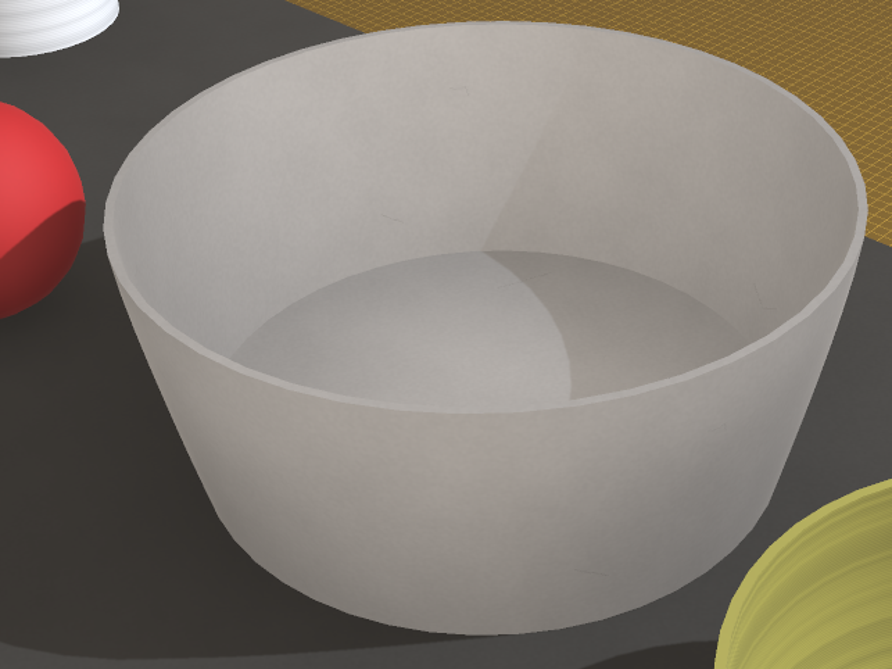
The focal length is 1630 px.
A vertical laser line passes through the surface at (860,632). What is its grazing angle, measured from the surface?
10 deg
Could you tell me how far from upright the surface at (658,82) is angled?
8 deg
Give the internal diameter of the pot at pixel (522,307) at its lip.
11.1 cm
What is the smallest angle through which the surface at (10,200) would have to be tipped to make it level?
64 deg
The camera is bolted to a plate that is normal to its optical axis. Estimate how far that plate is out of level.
55 deg
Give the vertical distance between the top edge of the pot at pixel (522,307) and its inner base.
4.3 cm
